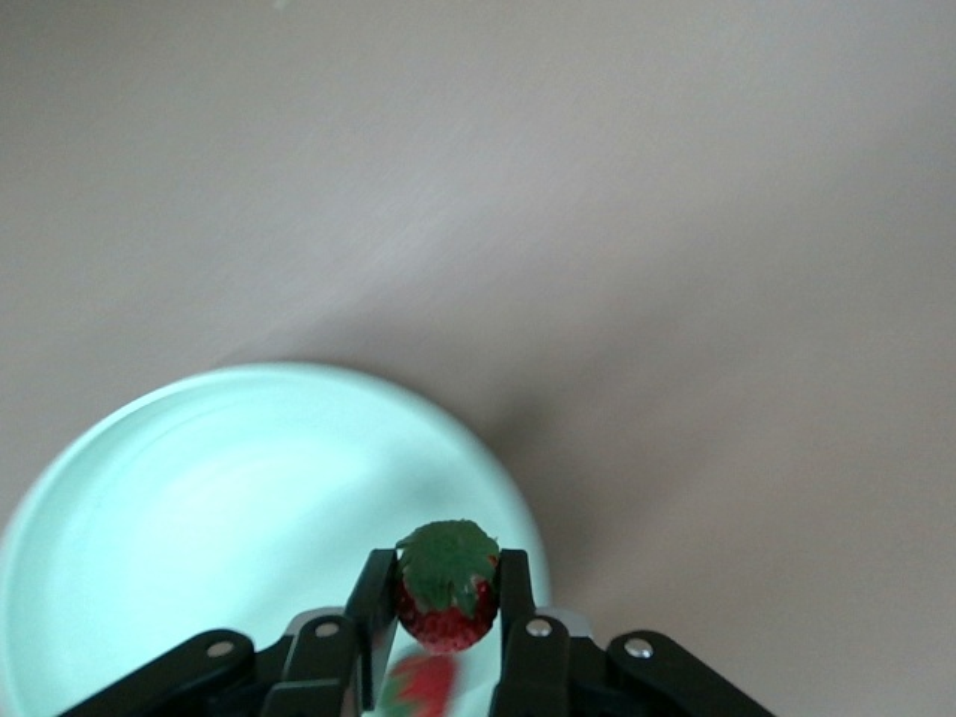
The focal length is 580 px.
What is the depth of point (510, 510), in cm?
22.4
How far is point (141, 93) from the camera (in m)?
0.220
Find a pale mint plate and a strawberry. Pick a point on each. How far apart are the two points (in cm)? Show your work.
Pale mint plate: pixel (209, 507), depth: about 23.0 cm
Strawberry: pixel (448, 590), depth: about 14.1 cm
Difference in the image plane: about 10.1 cm
Depth difference = 23.0 - 14.1 = 8.9 cm
Straight-line distance = sqrt(difference in the image plane^2 + depth difference^2) = sqrt(10.1^2 + 8.9^2) = 13.5 cm
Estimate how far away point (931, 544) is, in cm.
27.0
